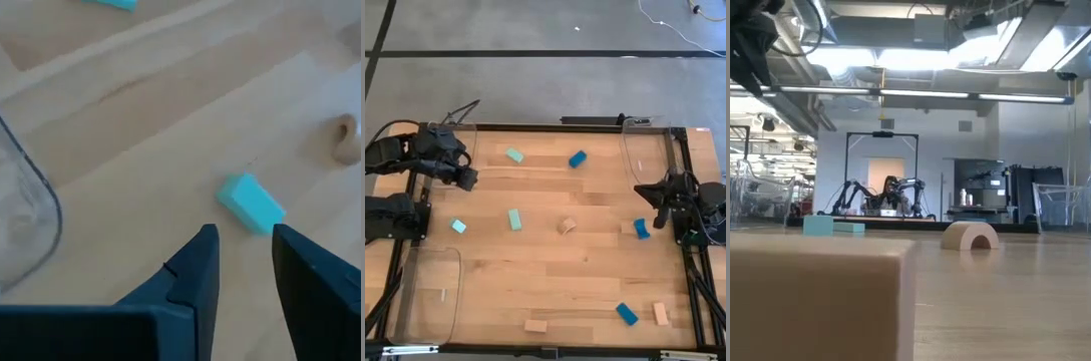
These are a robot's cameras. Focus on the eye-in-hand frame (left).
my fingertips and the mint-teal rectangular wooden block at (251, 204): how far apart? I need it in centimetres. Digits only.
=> 20.7
